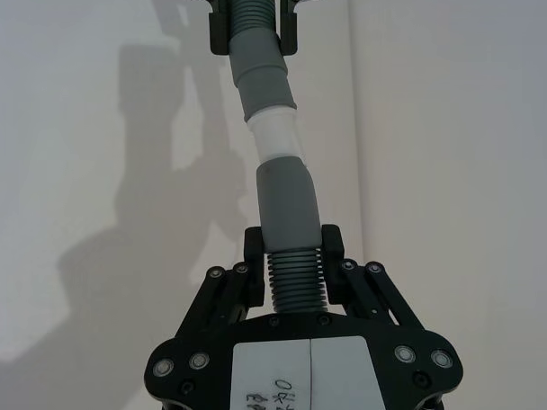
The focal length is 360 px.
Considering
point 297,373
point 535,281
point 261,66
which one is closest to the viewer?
point 297,373

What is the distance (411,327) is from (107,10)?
0.902 feet

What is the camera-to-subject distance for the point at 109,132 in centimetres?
24.7

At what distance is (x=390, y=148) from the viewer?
0.47 meters

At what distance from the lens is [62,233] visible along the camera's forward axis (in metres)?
0.22

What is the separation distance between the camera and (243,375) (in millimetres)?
104

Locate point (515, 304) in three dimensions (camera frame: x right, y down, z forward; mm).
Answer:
(270, 111, 386)

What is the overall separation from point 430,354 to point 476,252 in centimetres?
35.3

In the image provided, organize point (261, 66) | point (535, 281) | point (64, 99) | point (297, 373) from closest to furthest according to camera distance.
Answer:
1. point (297, 373)
2. point (261, 66)
3. point (64, 99)
4. point (535, 281)

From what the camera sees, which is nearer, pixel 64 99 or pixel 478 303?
pixel 64 99

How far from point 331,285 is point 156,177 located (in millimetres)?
170

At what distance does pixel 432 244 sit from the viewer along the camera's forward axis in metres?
0.44

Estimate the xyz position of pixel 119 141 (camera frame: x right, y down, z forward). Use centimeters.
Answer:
(-10.9, -4.5, 25.0)

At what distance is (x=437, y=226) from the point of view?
0.43 m

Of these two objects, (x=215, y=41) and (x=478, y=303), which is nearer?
(x=215, y=41)

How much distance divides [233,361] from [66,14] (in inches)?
9.76

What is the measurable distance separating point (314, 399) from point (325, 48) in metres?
0.45

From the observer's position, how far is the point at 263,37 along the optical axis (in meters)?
0.16

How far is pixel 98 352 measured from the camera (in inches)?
8.97

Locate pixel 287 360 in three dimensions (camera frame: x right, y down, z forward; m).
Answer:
(0.004, 0.047, 0.106)

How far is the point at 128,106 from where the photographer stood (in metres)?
0.25

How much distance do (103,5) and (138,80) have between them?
0.05 m

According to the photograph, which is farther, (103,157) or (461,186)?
(461,186)
